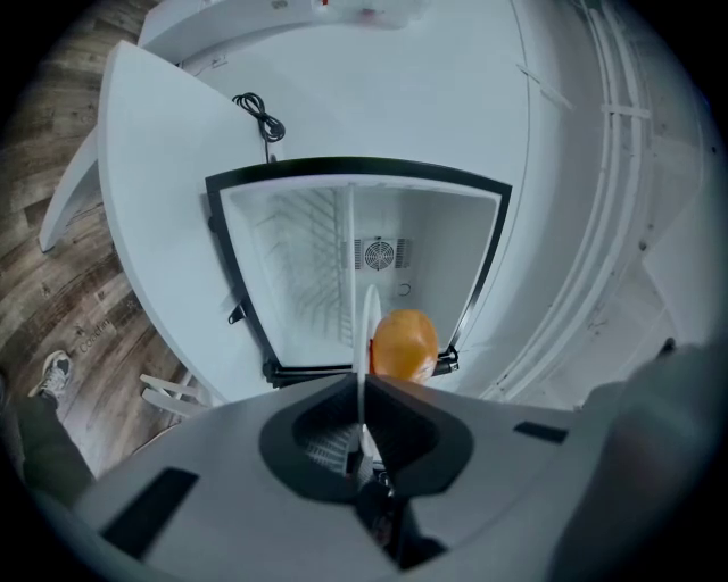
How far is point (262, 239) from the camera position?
0.949 ft

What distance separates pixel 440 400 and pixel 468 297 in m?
0.309

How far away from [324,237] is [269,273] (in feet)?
0.560

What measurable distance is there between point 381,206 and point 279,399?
43.2 cm

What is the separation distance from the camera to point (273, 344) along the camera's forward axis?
330mm

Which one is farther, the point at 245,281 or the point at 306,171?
the point at 245,281

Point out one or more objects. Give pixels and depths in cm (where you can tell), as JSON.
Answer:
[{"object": "bun", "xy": [403, 344], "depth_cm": 13.6}, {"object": "plate", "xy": [366, 324]}]

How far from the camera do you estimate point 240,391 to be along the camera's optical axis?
9.86 inches

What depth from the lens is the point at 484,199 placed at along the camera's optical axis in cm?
23.9

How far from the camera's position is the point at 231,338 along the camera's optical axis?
9.95 inches

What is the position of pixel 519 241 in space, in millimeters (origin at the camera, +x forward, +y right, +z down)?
(1021, 1194, -382)

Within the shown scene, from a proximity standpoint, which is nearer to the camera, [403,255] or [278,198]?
[278,198]

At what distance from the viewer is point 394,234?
445mm

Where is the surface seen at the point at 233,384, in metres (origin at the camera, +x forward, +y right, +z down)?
(0.237, -0.226, 0.164)

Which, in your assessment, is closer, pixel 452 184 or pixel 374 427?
pixel 374 427

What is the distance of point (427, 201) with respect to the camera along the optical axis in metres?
0.403

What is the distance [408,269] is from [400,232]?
121 mm

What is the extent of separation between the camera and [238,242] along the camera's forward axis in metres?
0.216
